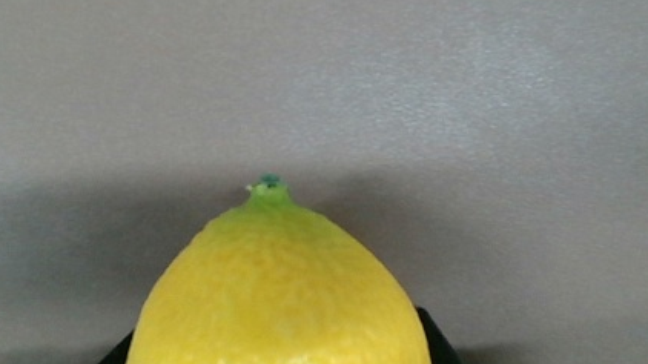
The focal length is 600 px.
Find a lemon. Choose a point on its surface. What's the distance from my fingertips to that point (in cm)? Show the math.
Where the fingertips would meet: at (289, 328), depth ≈ 16.4 cm
Lemon: at (280, 361), depth ≈ 9.6 cm
Forward = object depth − fingertip depth = 9.6 − 16.4 = -6.8 cm
Right of the fingertips ≈ 0.3 cm
Down from the fingertips ≈ -1.9 cm
Straight-line distance = √(forward² + right² + down²) = √((-6.8)² + 0.3² + (-1.9)²) = 7.1 cm
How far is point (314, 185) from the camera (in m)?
0.151
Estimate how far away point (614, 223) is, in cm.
14.9
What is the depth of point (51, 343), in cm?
14.9
